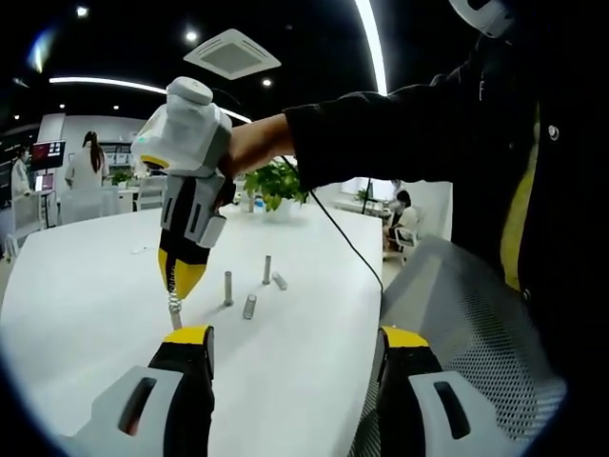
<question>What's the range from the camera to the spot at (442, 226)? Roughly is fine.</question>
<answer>Close to 415 cm.</answer>
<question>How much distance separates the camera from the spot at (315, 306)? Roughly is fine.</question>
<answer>Somewhere near 35 cm.</answer>
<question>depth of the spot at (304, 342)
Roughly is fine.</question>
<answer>Maybe 25 cm.</answer>
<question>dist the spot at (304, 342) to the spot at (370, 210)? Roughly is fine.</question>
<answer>Roughly 332 cm.</answer>
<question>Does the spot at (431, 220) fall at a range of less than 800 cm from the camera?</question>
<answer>yes</answer>
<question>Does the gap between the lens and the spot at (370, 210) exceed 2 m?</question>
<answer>yes</answer>
